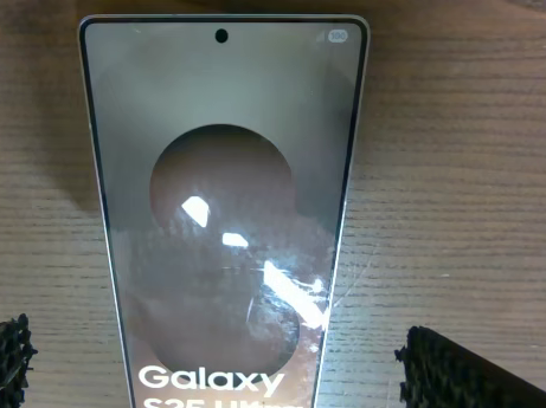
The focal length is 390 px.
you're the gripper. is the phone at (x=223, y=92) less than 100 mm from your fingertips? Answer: Yes.
